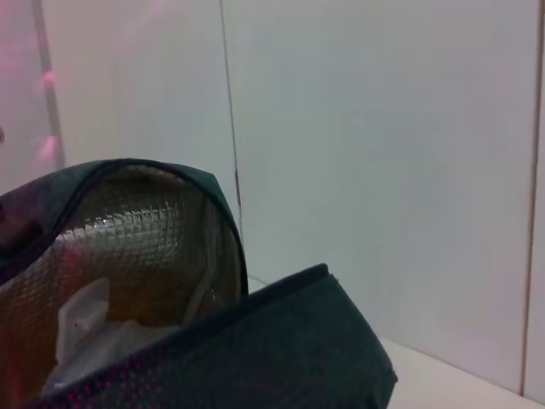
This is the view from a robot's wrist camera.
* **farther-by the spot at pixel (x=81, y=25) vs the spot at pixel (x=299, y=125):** 43.6 centimetres
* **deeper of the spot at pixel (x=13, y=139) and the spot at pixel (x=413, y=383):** the spot at pixel (x=13, y=139)
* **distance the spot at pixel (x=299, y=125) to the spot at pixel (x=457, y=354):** 25.0 centimetres
